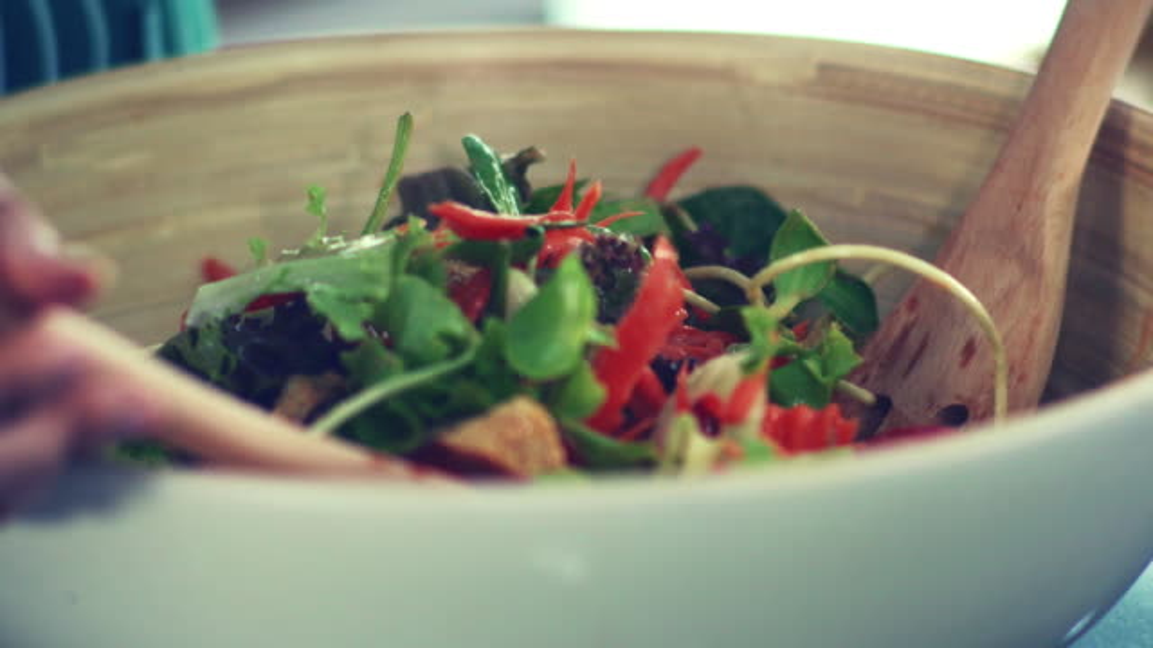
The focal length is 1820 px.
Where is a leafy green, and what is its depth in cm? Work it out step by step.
Position in the image: (303, 278)
Endpoints: (190, 308), (391, 261)
Size in pixels = √((391 − 190)² + (308 − 261)²) = 206 px
Actual size ≈ 6.3 cm
Depth = focal length × actual size ÷ size in pixels = 1820 × 6.3 ÷ 206 = 55.7 cm
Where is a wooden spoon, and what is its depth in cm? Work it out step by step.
Position in the image: (217, 414)
Endpoints: (33, 324), (440, 479)
Size in pixels = √((440 − 33)² + (479 − 324)²) = 436 px
Actual size ≈ 9.8 cm
Depth = focal length × actual size ÷ size in pixels = 1820 × 9.8 ÷ 436 = 40.9 cm
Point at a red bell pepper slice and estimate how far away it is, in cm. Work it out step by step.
Position in the image: (640, 335)
Endpoints: (599, 429), (674, 249)
Size in pixels = √((674 − 599)² + (429 − 249)²) = 195 px
Actual size ≈ 5.5 cm
Depth = focal length × actual size ÷ size in pixels = 1820 × 5.5 ÷ 195 = 51.3 cm
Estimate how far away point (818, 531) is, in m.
0.395
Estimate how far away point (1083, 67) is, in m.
0.617
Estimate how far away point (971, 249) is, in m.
0.629
